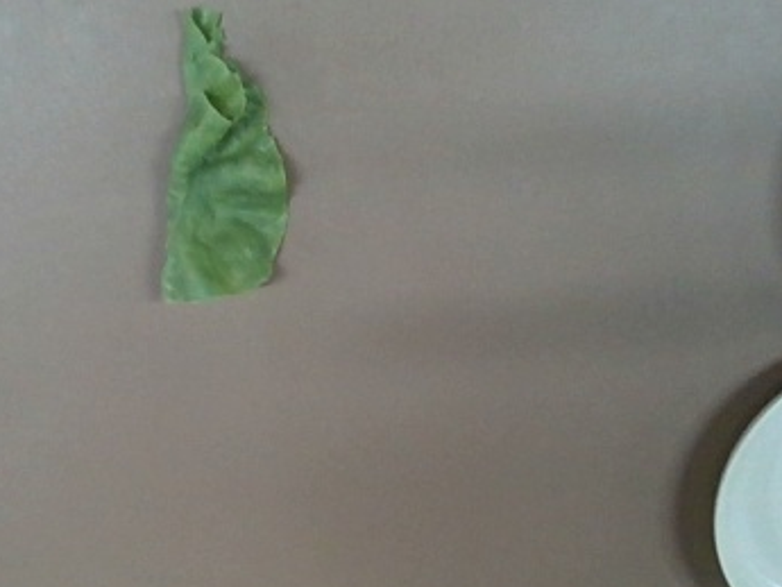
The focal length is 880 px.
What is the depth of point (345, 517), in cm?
54.1
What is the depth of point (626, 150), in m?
0.474
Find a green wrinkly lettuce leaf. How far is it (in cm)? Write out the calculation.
Pixel: (227, 173)
Edges: (173, 154), (282, 162)
Size in the image = √((282 − 173)² + (162 − 154)²) = 109 px
True size ≈ 5.7 cm
Depth = focal length × true size ÷ size in the image = 880 × 5.7 ÷ 109 = 46.0 cm
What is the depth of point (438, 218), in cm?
48.5
